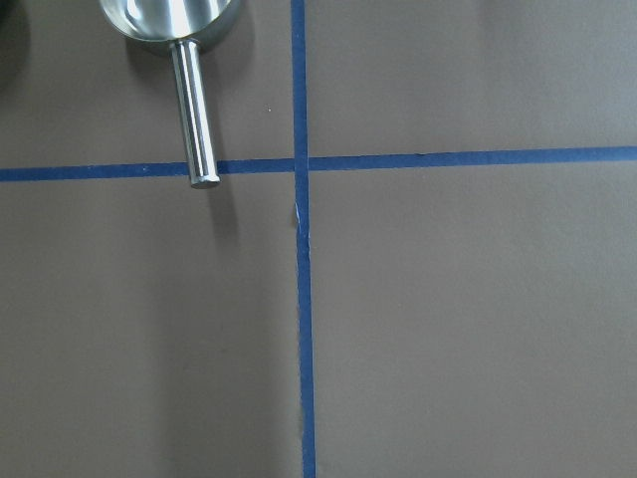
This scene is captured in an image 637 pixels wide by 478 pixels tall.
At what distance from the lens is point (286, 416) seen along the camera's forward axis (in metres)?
0.348

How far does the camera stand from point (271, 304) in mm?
347

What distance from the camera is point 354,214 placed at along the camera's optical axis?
0.343 metres

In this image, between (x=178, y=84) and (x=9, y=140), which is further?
(x=9, y=140)

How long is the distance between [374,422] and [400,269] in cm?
11.7

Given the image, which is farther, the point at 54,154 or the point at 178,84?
the point at 54,154

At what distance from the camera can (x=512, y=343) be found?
340 mm

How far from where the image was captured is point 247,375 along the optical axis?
13.74 inches

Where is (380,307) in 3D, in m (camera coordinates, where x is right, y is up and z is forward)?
(0.045, -0.052, 0.343)

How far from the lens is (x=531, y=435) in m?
0.341

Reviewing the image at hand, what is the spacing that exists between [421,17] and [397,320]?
22.4cm

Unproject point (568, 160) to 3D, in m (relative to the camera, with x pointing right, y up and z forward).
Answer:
(0.182, 0.056, 0.336)

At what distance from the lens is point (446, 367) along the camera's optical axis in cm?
34.3

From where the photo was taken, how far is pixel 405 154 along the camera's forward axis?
340 millimetres

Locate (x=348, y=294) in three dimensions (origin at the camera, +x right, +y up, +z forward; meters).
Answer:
(0.022, -0.042, 0.344)

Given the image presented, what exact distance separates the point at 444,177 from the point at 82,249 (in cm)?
27.9

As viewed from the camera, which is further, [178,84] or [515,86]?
[515,86]

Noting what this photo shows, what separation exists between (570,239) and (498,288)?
0.063m

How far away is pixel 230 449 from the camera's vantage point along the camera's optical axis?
0.351 meters

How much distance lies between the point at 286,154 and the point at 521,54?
18.6 centimetres

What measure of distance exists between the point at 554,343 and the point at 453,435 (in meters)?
0.102
